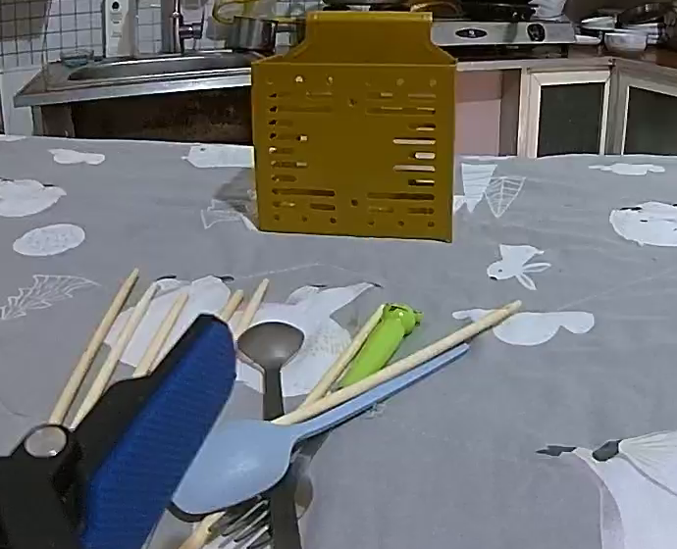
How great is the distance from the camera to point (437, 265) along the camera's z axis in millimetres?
404

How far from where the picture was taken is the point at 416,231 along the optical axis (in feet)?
1.465

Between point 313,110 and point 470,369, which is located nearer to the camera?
point 470,369

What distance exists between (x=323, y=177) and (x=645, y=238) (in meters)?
0.247

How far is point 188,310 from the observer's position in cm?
36.2

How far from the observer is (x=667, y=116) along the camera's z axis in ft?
4.522

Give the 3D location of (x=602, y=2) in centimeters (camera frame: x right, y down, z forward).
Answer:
(98.2, -101.5, 195.2)

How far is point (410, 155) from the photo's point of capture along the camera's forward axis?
0.424 metres

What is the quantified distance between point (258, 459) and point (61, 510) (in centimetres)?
17.3

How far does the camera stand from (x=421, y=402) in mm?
278

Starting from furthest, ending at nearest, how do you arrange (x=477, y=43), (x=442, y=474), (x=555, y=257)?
(x=477, y=43), (x=555, y=257), (x=442, y=474)

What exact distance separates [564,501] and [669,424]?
0.070 m

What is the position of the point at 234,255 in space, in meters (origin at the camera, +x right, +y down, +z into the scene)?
(-0.075, -0.012, 0.429)

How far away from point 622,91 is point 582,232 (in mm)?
1294

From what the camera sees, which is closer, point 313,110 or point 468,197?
point 313,110

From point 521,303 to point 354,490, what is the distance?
0.576 feet

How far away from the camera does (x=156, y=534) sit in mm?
207

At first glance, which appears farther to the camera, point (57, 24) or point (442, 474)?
point (57, 24)

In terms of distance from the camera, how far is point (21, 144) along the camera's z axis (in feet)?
2.199

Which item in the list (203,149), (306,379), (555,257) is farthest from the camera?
(203,149)

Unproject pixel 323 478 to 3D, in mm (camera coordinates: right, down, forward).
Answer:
(-9, 83, 238)

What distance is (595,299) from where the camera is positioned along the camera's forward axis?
1.134ft

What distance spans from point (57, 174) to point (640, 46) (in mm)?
1659
